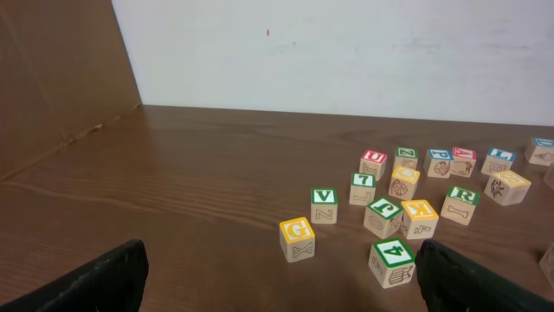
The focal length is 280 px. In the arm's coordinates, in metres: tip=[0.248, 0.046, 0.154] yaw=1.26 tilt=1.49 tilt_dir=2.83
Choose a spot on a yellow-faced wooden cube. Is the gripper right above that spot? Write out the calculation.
Yellow-faced wooden cube: at (506, 187)
Going straight down, the gripper lands: below the picture
Error right in the picture ≈ 0.274 m
Error up in the picture ≈ 0.208 m
Picture right, in the arm's axes = (cos(yaw), sin(yaw)) = (cos(1.26), sin(1.26)) = (0.306, 0.952)
Picture up, in the arm's axes = (-sin(yaw), cos(yaw)) = (-0.952, 0.306)
Move = error right · picture right + error up · picture up = 0.274 · (0.306, 0.952) + 0.208 · (-0.952, 0.306) = (-0.114, 0.324) m
Target = tip + move = (0.248, 0.046) + (-0.114, 0.324) = (0.134, 0.370) m
Distance to move = √((-0.114)² + 0.324²) = 0.343 m
Lined up (within 0.02 m)? 0.343 ≥ 0.02, so no
